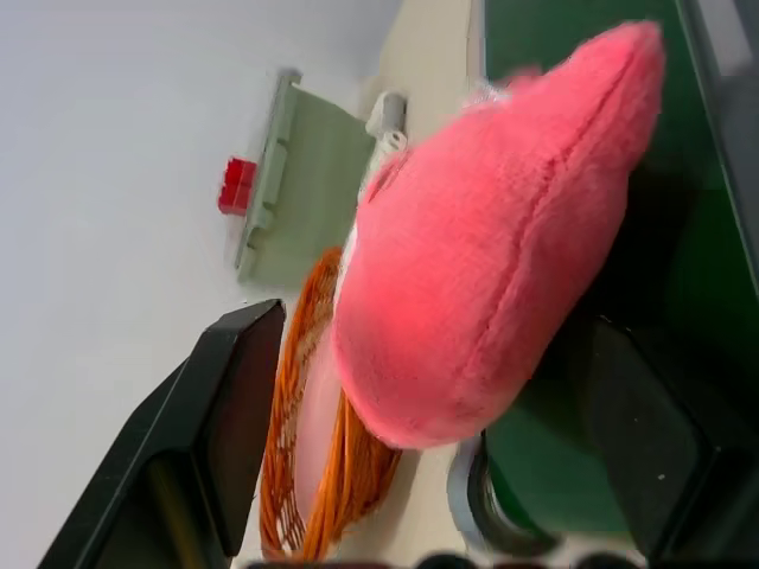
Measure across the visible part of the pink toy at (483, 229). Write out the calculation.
Physical size ≈ 8.9 cm
Endpoints: (362, 418), (611, 31)
Apparent size = √((611 - 362)² + (418 - 31)²) = 460 px
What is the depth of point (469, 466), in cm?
14.4
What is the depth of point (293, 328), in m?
0.506
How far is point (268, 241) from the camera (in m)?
0.522
